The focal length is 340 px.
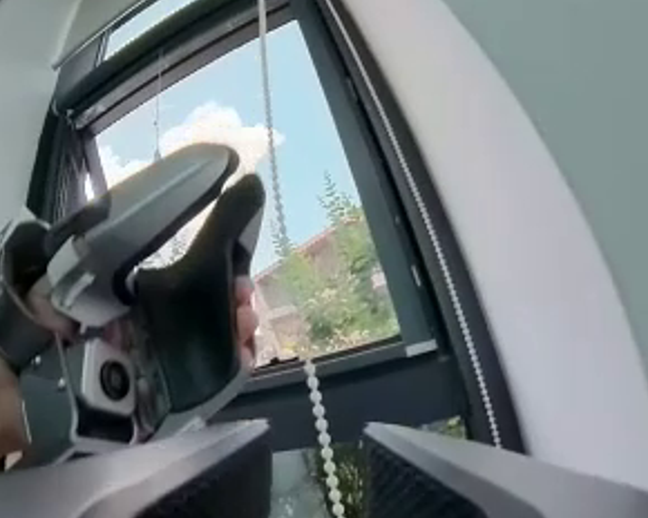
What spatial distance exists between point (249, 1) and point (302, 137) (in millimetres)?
342

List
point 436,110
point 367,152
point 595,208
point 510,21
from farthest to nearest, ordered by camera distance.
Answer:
point 367,152, point 436,110, point 510,21, point 595,208

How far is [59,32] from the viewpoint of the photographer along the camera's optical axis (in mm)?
766

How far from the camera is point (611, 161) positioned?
0.09m

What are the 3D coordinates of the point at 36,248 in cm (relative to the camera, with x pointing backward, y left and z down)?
(-13.9, 14.4, -0.6)

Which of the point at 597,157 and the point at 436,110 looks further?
the point at 436,110

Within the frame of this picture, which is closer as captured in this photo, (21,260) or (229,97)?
(21,260)

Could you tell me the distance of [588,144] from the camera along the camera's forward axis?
0.09 m

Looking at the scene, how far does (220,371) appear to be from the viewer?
15.8cm

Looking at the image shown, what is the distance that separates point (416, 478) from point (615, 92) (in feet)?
0.47

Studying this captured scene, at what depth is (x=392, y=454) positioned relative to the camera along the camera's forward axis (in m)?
0.08

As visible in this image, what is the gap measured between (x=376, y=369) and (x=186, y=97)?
0.72 metres

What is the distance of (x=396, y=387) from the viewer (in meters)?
0.34

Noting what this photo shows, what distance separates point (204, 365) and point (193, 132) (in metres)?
0.66

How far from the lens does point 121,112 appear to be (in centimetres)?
74.9

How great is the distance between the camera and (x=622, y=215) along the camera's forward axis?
3.38 inches

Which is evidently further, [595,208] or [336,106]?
[336,106]

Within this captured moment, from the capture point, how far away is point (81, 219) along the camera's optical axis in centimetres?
14.3

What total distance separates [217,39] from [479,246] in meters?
0.72

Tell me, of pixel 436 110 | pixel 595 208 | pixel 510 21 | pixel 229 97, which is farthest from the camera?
pixel 229 97

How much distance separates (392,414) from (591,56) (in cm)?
34.3

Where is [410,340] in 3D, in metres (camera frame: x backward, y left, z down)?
(-0.340, -0.090, 0.085)

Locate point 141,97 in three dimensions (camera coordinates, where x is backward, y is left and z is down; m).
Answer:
(-0.727, 0.445, -0.401)
